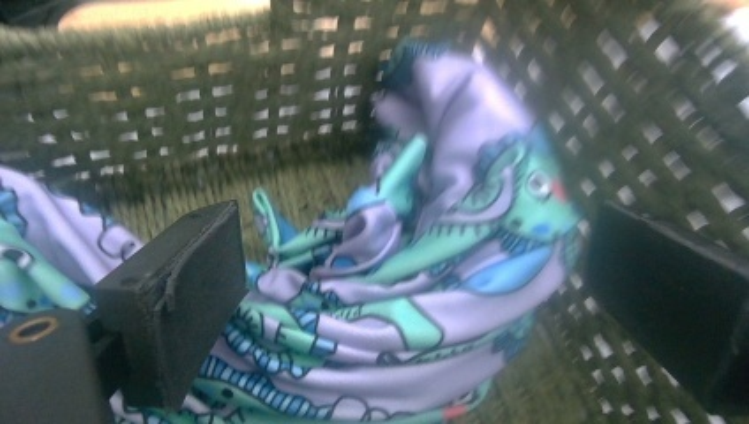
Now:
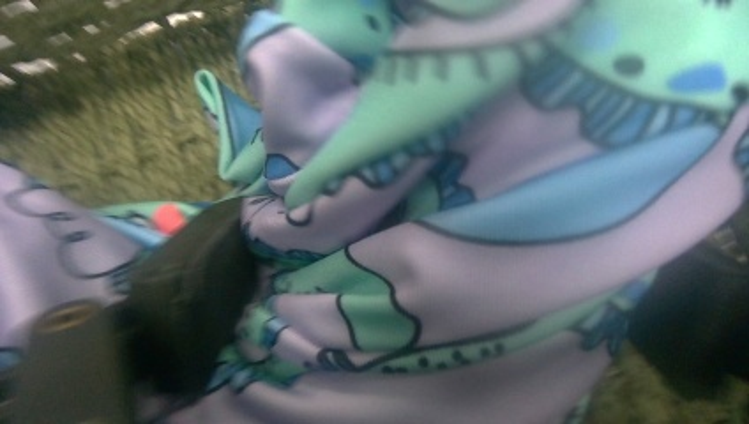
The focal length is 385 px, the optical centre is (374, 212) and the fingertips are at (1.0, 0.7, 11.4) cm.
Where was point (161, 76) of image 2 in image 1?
[205, 186]
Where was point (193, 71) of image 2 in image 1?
[228, 185]
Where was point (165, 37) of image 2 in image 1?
[209, 161]
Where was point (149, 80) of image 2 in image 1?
[195, 188]
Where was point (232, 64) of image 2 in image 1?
[256, 183]
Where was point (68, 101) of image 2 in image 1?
[132, 196]
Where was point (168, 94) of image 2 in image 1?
[208, 199]
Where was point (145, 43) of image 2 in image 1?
[197, 163]
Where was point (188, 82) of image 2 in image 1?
[223, 192]
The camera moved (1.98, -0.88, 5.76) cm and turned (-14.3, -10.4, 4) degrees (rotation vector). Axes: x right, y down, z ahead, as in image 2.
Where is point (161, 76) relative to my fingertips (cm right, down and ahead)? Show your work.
Same point in image 1: (205, 186)
Lens distortion: small
With the camera's turn undone = (205, 186) rotated by (14.3, 10.4, -4) degrees = (273, 100)
Parallax in x = 273 − 161 = 112 px
Pixels from centre = 273 − 374 = -101 px
Depth = (focal length × move right − pixels from centre × move ahead) / parallax = (385 × 1.98 − (-101) × 5.76) / 112 = (762.3 − (-581.76)) / 112 = 1344.06 / 112 = 12.0 cm
Right of the camera = (x − centre x) × depth / focal length = (161 − 374) × 12.0 / 385 = -6.6 cm
Down from the camera = (y − centre y) × depth / focal length = (76 − 212) × 12.0 / 385 = -4.2 cm
From the fingertips = (right, down, depth) − fingertips = (-6.6, -4.2, 12.0) − (1.0, 0.7, 11.4) = (-7.6, -4.9, 0.6) cm
Would the fingertips close on that exact spot? no
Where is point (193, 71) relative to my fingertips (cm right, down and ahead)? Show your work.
Same point in image 1: (228, 185)
Lens distortion: small
With the camera's turn undone = (228, 185) rotated by (14.3, 10.4, -4) degrees = (294, 97)
Parallax in x = 294 − 193 = 101 px
Pixels from centre = 294 − 374 = -80 px
Depth = (focal length × move right − pixels from centre × move ahead) / parallax = (385 × 1.98 − (-80) × 5.76) / 101 = (762.3 − (-460.8)) / 101 = 1223.1 / 101 = 12.1 cm
Right of the camera = (x − centre x) × depth / focal length = (193 − 374) × 12.1 / 385 = -5.7 cm
Down from the camera = (y − centre y) × depth / focal length = (71 − 212) × 12.1 / 385 = -4.4 cm
From the fingertips = (right, down, depth) − fingertips = (-5.7, -4.4, 12.1) − (1.0, 0.7, 11.4) = (-6.7, -5.1, 0.7) cm
Would the fingertips close on that exact spot? no
